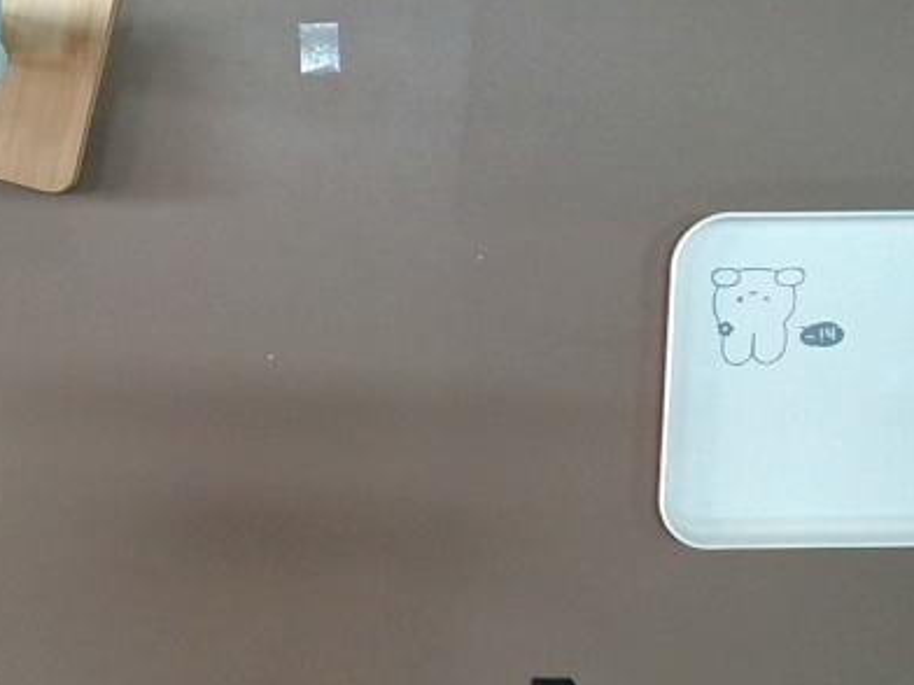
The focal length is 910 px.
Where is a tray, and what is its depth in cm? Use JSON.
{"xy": [866, 362], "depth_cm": 57.5}
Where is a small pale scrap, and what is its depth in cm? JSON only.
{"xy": [315, 36], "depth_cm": 54.6}
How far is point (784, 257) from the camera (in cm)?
56.4
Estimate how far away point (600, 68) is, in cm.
54.8
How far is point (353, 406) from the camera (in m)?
0.584
